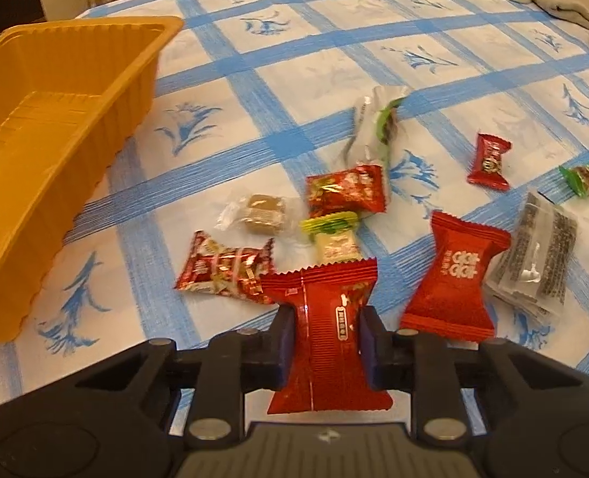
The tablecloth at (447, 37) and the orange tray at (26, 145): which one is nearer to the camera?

orange tray

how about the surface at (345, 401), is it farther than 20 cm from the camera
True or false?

False

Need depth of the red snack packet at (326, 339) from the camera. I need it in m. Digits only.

0.147

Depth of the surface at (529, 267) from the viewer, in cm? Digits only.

19.1

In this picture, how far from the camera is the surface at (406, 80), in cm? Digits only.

31.9

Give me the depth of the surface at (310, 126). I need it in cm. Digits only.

28.3

